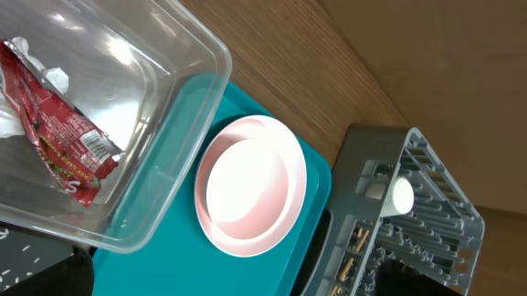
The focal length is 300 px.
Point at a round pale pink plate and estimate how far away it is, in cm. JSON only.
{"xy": [256, 199], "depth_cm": 41.6}
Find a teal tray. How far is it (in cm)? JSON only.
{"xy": [176, 284], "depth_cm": 35.9}
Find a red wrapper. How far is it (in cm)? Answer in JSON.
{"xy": [73, 144], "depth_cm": 26.1}
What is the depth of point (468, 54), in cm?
42.4
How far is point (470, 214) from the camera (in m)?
0.70
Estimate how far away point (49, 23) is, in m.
0.26
